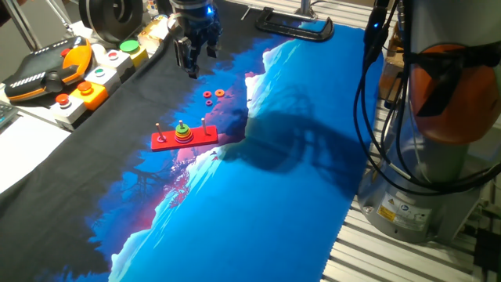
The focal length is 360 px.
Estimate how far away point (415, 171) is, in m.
0.667
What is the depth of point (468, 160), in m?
0.660
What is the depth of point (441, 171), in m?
0.655
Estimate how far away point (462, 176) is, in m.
0.664
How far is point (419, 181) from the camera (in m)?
0.666
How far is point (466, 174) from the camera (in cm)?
66.9
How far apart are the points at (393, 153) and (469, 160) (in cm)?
13.1
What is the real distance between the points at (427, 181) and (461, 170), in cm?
6.5
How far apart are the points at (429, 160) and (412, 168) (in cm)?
3.2
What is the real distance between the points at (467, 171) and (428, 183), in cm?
7.9
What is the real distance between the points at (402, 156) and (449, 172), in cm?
8.4
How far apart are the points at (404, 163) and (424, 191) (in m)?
0.064
